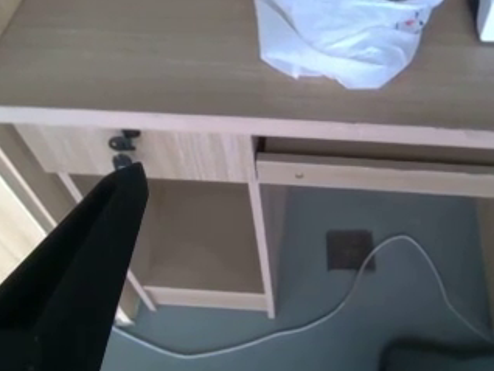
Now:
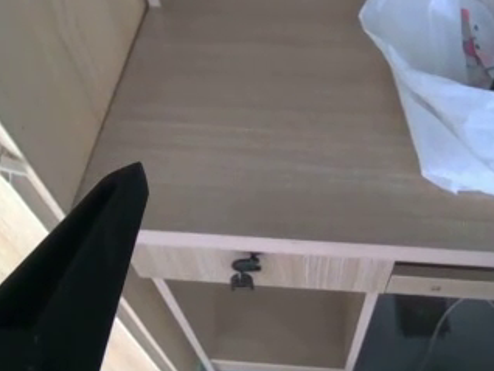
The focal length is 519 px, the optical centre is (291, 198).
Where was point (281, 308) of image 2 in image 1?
[213, 242]
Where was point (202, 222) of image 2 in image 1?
[78, 101]
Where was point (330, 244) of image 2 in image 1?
[183, 116]
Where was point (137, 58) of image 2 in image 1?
out of view
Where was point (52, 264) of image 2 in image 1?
on the gripper
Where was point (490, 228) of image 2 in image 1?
[321, 104]
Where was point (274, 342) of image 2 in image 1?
[204, 271]
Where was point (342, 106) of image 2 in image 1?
[214, 16]
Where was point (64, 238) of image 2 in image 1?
on the gripper
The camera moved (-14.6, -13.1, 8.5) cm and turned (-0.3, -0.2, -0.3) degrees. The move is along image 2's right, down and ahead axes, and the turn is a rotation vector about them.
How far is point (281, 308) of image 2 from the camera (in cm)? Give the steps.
Match in image 1: (213, 242)
Lens distortion: small
Without the rotation = (213, 242) rotated by (0.3, 0.2, 0.3) degrees = (215, 239)
Shift in y = 239 − 308 = -69 px
Pixels from centre = 239 − 198 = 41 px
Depth = (focal length × move down − pixels from centre × move ahead) ÷ shift = (519 × (-13.1) − 41 × 8.5) ÷ (-69) = (-6798.9 − 348.5) ÷ (-69) = -7147.4 ÷ (-69) = 103.6 cm
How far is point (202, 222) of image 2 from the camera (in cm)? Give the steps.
Match in image 1: (78, 101)
Lens distortion: small
Without the rotation = (78, 101) rotated by (0.3, 0.2, 0.3) degrees = (80, 97)
Shift in y = 97 − 222 = -125 px
Pixels from centre = 97 − 198 = -101 px
Depth = (focal length × move down − pixels from centre × move ahead) ÷ shift = (519 × (-13.1) − (-101) × 8.5) ÷ (-125) = (-6798.9 − (-858.5)) ÷ (-125) = -5940.4 ÷ (-125) = 47.5 cm
